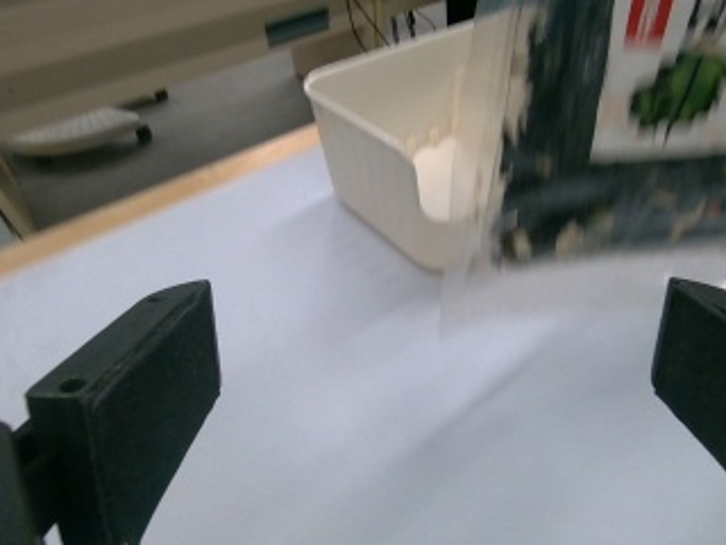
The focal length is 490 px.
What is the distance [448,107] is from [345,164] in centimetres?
14.2

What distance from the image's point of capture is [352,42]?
1629 mm

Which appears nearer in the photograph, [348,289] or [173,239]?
[348,289]

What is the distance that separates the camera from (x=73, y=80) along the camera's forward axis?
1.20 metres

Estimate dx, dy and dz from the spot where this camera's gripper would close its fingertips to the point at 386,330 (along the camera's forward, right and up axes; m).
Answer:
(0.175, 0.000, -0.026)

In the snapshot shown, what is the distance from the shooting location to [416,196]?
0.27 m

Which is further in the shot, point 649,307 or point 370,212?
point 370,212

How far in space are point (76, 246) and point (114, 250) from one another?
0.03 meters

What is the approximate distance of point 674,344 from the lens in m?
0.09

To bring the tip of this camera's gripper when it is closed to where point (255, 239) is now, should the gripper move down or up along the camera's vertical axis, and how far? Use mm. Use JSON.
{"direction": "up", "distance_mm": 31}

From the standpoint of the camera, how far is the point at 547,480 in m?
0.22

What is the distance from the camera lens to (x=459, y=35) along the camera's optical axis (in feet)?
1.26

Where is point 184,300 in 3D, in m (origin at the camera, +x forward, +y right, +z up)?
(0.086, -0.030, -0.005)

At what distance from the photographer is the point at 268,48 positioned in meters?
1.44

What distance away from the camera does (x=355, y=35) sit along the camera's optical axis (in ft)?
5.18

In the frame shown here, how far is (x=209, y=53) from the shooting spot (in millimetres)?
1347

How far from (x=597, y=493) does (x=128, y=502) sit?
8.22 inches

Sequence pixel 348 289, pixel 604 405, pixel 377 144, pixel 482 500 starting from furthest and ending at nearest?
pixel 348 289, pixel 377 144, pixel 604 405, pixel 482 500

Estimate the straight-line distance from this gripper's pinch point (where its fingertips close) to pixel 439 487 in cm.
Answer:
14.1

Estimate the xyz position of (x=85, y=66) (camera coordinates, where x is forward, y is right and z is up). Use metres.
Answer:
(1.197, -0.665, 0.492)

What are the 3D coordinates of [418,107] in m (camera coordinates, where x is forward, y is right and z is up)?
(0.397, 0.045, 0.133)

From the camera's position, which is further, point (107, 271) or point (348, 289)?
point (107, 271)

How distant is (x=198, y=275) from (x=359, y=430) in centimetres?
16.2

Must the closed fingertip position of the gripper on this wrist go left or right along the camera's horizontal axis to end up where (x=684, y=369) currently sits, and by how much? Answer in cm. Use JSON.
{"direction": "right", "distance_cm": 4.4}

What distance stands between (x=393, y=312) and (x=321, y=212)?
0.12 m

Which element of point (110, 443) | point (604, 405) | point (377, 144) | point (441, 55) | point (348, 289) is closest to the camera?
point (110, 443)

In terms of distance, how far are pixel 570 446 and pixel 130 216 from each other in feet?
1.23
